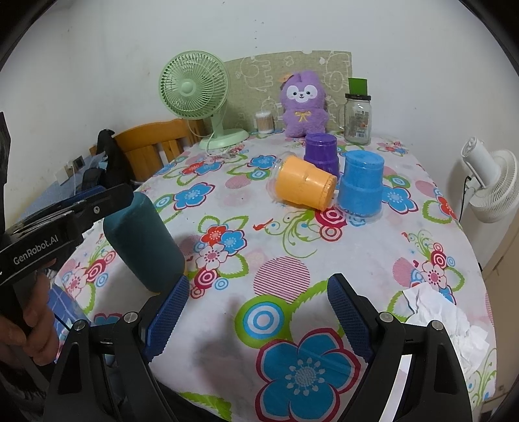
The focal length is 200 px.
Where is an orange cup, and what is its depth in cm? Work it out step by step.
Position in the image: (301, 183)
Edges: (296, 204), (309, 162)
Apparent size = √((309 - 296)² + (204 - 162)²) = 44 px
Real size ≈ 6.0 cm
Distance = focal length · real size / apparent size = 200 · 6.0 / 44 = 27.3 cm
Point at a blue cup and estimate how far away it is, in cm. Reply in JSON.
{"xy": [359, 197], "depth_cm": 22.9}
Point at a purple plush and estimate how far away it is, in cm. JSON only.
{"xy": [303, 93], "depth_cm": 48.4}
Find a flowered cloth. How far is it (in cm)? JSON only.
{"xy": [258, 346], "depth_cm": 15.0}
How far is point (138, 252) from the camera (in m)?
0.159
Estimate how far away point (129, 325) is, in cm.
6.3
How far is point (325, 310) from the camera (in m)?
0.167
